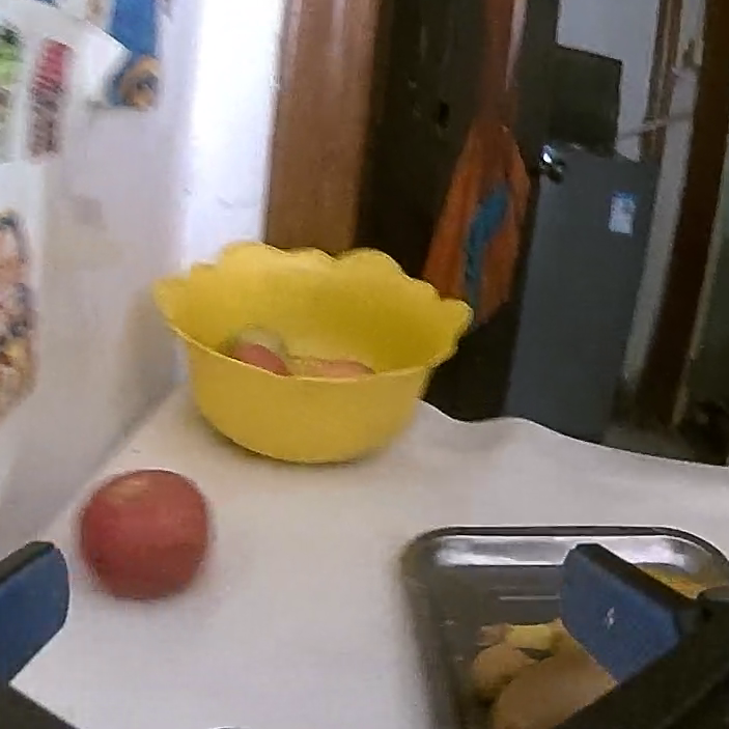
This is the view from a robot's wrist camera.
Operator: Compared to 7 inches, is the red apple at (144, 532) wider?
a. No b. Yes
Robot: a
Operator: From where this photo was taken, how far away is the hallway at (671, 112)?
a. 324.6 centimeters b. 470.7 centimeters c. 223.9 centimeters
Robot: c
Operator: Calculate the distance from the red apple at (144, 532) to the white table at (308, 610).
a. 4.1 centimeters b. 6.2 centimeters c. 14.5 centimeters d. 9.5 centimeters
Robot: d
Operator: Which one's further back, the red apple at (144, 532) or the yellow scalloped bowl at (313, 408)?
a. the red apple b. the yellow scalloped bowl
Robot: b
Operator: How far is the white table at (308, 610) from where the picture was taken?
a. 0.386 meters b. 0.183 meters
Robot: a
